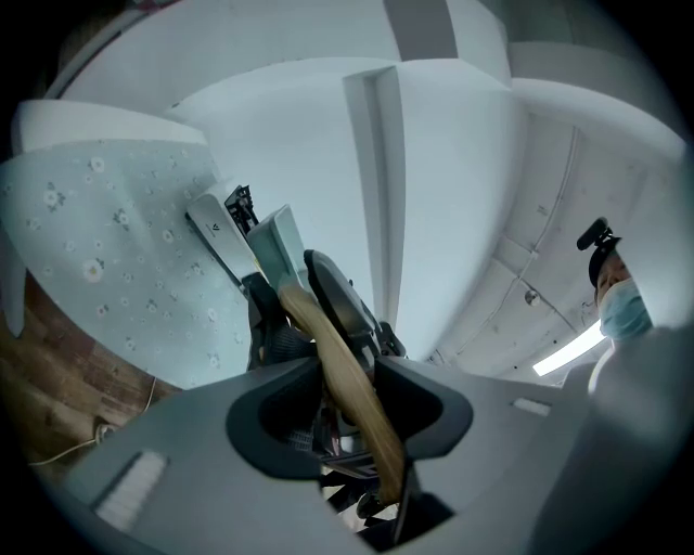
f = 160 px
**Question:** Let me know whether the spot at (399, 218) is farther from the camera than 100 cm.
**Answer:** No

**Question:** Estimate the camera's range to the spot at (337, 208).
**Answer:** About 75.9 cm

**Question:** Measured from the camera, is the spot at (362, 247) farther than the spot at (346, 219)?
**Answer:** Yes

**Question:** Not the pixel distance, the real one: how far is the spot at (337, 208) from the spot at (451, 154)?
**Answer:** About 65.9 cm

**Question:** Is the separation between the spot at (335, 230) and the camera under 200 cm?
**Answer:** Yes

**Question:** How far off is the spot at (399, 218) from the spot at (335, 230)?
**Answer:** About 34.1 cm

